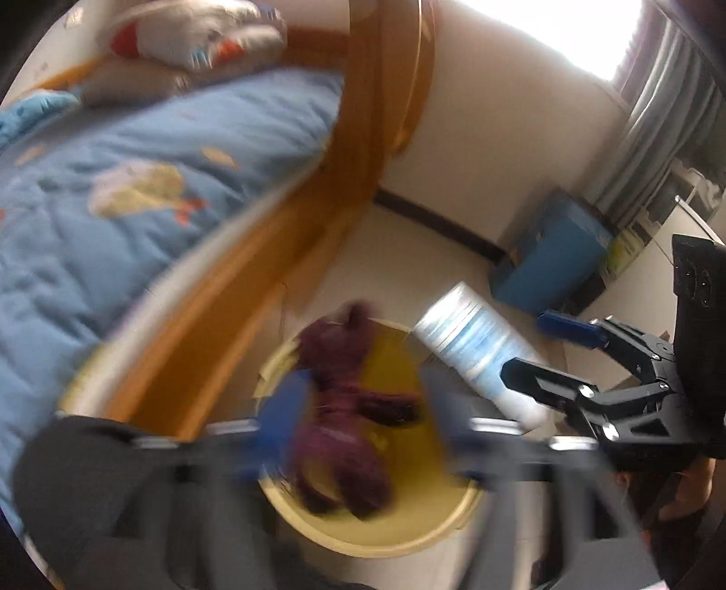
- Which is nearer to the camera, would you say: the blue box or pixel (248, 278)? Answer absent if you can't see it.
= pixel (248, 278)
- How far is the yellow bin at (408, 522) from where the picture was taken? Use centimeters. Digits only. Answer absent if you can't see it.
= 27.7
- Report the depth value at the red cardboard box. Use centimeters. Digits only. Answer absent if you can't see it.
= absent
